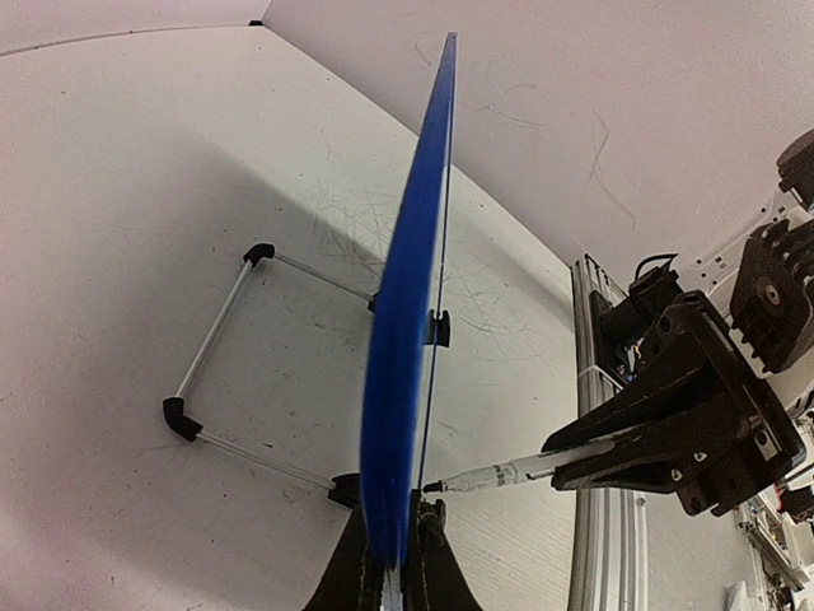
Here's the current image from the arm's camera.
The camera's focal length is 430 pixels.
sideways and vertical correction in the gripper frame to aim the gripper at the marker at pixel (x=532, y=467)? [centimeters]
5.1 cm right; 3.6 cm down.
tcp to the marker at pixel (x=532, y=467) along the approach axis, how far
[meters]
0.046 m.
